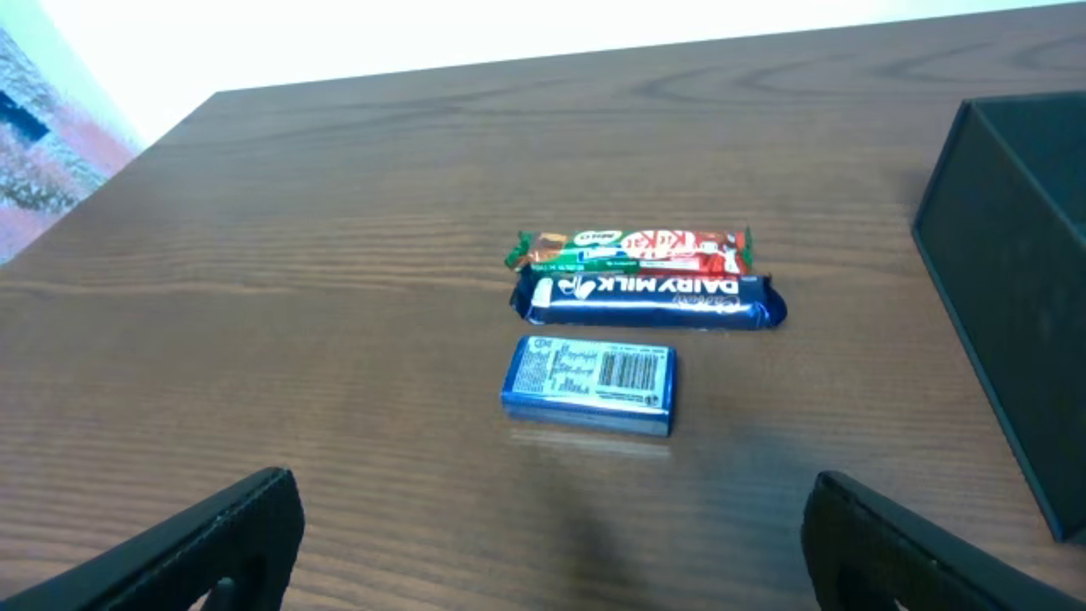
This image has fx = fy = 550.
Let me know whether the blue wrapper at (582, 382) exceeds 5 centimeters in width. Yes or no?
no
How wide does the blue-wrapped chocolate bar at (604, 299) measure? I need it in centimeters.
~2.6 centimeters
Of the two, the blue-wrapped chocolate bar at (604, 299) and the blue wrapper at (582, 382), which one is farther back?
the blue-wrapped chocolate bar
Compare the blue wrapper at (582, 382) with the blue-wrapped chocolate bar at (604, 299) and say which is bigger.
the blue-wrapped chocolate bar
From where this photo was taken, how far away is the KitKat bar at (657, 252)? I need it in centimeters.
~30.9 centimeters
